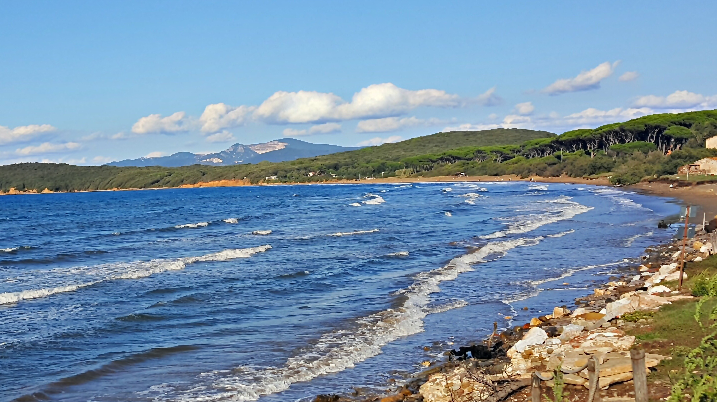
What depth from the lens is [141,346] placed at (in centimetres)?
1846

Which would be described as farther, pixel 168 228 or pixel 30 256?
pixel 168 228

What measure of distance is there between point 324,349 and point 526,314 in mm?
6676

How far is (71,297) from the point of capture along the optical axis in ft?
83.6

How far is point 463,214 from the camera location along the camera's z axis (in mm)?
66730

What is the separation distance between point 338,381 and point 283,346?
326 centimetres

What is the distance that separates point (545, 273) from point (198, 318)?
594 inches

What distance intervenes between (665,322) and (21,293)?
20793 mm

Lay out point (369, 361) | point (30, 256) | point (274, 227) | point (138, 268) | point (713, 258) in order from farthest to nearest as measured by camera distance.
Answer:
point (274, 227)
point (30, 256)
point (138, 268)
point (713, 258)
point (369, 361)

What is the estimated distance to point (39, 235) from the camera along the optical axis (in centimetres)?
5434

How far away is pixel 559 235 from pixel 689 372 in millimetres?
41613

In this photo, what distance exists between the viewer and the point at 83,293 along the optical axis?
26314mm

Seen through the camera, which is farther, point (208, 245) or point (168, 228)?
point (168, 228)

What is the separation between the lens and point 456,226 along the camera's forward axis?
2184 inches

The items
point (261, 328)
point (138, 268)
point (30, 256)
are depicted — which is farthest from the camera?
point (30, 256)

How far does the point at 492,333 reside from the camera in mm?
19596

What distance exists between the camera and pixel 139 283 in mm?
28604

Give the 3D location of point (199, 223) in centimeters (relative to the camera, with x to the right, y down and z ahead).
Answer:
(-1339, 191, 6278)

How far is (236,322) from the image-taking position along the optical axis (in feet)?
71.2

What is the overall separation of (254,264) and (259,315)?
1207 centimetres

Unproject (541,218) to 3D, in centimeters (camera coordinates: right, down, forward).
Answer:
(1342, 136, 5926)

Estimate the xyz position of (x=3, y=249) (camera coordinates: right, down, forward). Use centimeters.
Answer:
(-2127, 290, 4312)

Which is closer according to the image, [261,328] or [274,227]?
[261,328]
